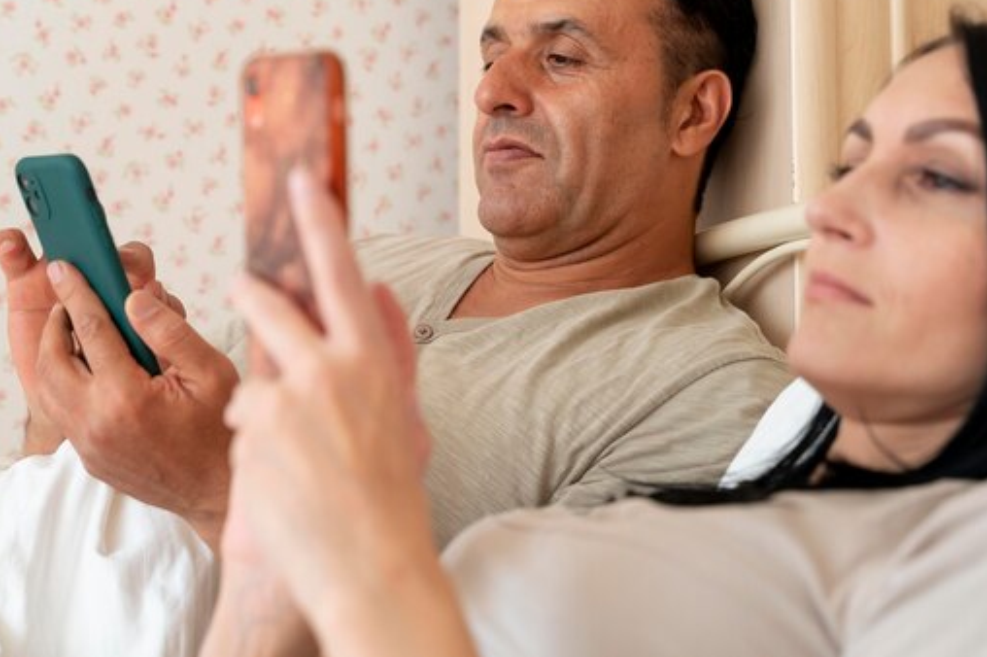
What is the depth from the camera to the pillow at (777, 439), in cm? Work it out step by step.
Edge pixels: (806, 382), (731, 488)
Actual span parallel to the image plane ≈ 9.8 cm
Span in pixels = √((806 - 731)² + (488 - 382)²) = 130 px
Focal length ≈ 1550 px
Depth = focal length · actual span / span in pixels = 1550 · 9.8 / 130 = 116.8 cm
